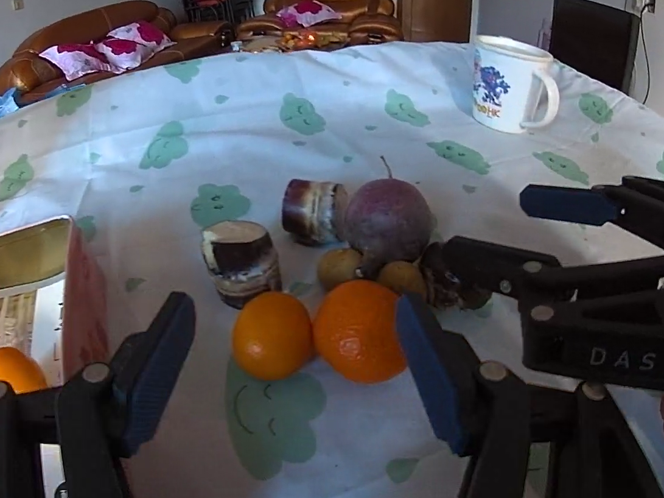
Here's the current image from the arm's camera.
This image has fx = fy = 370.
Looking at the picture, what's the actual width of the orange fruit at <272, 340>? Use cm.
roughly 3.3 cm
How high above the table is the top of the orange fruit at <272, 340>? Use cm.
roughly 3.0 cm
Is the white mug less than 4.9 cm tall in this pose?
no
